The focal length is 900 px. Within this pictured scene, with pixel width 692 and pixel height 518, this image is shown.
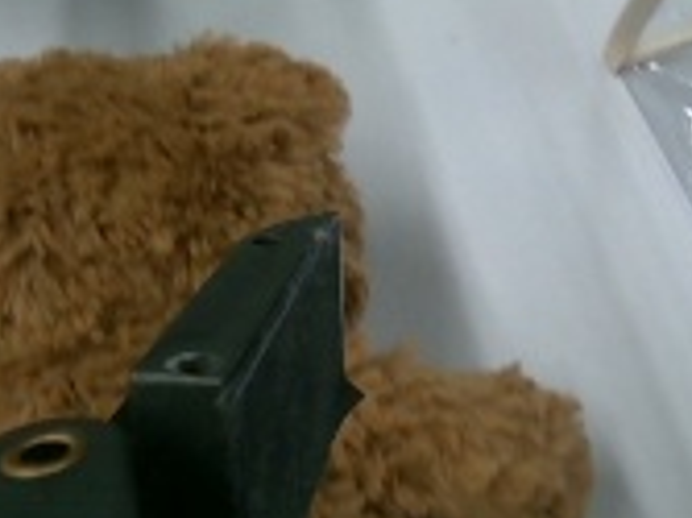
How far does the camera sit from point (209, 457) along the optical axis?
71mm

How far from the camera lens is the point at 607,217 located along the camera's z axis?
318 millimetres

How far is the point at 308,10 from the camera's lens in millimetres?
404

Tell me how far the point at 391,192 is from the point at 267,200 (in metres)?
0.120

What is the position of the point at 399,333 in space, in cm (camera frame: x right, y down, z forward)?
(2.0, 2.6, 31.6)

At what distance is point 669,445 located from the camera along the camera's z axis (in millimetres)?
273

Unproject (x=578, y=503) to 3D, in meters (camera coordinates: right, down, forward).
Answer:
(0.062, 0.065, 0.237)

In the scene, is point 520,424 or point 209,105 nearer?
point 520,424

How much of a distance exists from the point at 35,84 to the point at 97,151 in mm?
30

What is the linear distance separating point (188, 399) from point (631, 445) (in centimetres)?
23.4

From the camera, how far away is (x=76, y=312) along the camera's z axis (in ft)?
0.683

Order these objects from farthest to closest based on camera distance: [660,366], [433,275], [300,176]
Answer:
[433,275], [660,366], [300,176]

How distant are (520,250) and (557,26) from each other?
110 mm

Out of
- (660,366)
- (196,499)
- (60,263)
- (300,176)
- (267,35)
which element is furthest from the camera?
(267,35)

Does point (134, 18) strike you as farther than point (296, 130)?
Yes

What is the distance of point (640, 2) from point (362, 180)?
0.124 m

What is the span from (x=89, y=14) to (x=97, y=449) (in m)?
0.395

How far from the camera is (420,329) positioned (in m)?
0.315

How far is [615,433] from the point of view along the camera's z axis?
11.00 inches

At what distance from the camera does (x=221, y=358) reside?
0.241ft

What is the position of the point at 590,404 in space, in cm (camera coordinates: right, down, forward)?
(7.9, 4.7, 28.6)

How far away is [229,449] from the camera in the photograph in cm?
7.1
